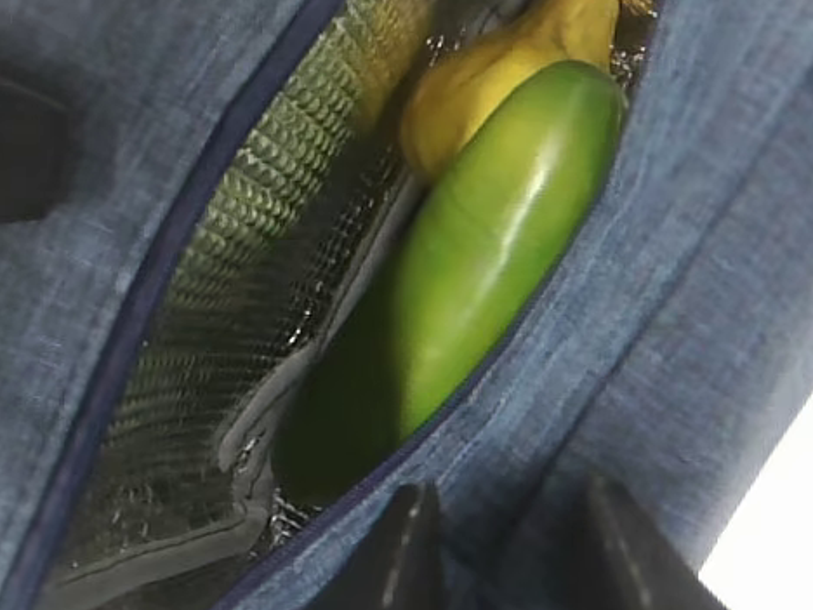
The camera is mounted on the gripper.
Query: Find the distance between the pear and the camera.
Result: Somewhere near 9.4 inches.
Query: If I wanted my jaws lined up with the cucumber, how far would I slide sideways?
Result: Maybe 0.2 inches to the left.
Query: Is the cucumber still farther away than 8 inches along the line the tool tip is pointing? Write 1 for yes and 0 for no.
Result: 0
